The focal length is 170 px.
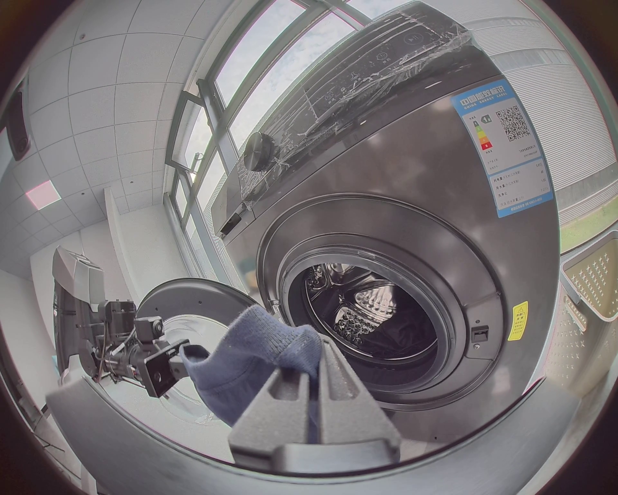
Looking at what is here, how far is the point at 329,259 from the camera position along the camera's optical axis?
229 mm

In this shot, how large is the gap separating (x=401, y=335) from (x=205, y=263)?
341.2cm

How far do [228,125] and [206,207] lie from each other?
136.3 cm

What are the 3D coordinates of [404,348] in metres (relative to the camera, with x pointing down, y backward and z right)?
(0.230, -0.314, 0.215)

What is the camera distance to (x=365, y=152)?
0.147m

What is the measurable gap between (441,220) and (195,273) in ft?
13.214

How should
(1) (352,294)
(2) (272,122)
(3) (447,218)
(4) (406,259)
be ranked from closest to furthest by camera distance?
(3) (447,218)
(4) (406,259)
(2) (272,122)
(1) (352,294)

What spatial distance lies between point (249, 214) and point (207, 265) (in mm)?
3204

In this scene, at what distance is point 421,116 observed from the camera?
4.08 inches

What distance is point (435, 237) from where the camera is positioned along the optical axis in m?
0.141

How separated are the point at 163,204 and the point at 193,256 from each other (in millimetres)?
1512

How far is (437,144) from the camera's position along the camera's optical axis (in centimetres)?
10.7

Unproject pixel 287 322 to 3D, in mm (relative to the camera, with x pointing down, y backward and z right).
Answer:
(177, -372, -51)

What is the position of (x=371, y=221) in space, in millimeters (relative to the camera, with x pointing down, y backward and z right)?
(-29, -180, 69)

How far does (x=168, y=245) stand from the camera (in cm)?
301.7

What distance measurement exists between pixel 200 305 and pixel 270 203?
28.9 cm

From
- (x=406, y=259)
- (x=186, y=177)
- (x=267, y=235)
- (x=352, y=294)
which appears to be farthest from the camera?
(x=186, y=177)

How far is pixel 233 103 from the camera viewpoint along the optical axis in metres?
1.224

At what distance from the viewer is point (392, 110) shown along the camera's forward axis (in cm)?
11.5

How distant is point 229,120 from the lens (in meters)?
1.331

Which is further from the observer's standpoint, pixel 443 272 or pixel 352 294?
pixel 352 294

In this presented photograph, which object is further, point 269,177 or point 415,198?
point 269,177
